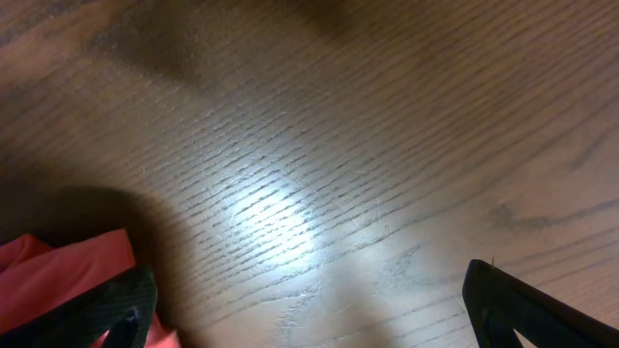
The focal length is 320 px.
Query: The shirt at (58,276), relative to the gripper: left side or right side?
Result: left
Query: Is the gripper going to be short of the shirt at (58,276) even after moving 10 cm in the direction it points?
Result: no
